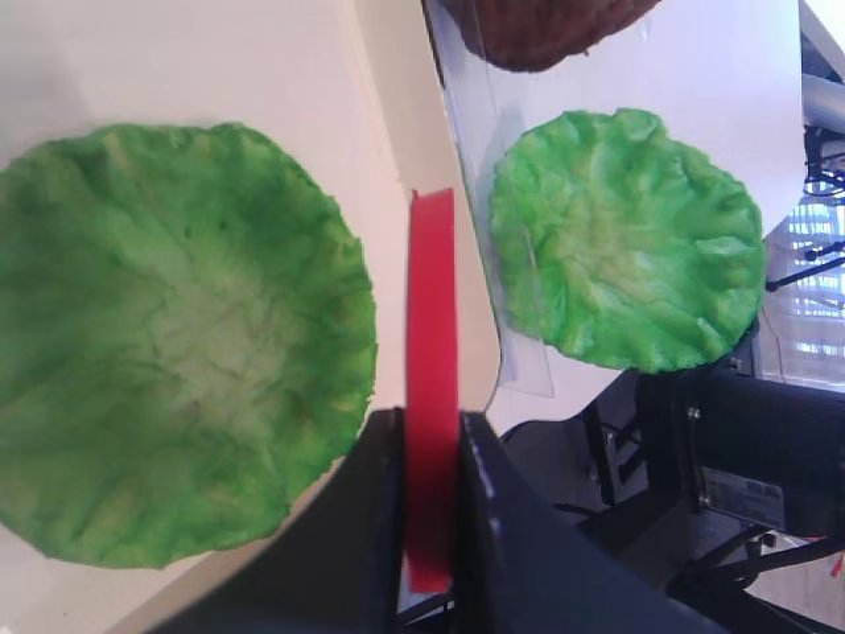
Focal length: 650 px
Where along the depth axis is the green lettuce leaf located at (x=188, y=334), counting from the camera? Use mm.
171 mm
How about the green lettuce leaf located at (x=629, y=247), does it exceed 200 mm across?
No
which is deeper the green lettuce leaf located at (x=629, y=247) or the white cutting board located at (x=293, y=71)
The green lettuce leaf
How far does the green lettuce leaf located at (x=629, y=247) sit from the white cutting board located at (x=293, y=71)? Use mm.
145 mm
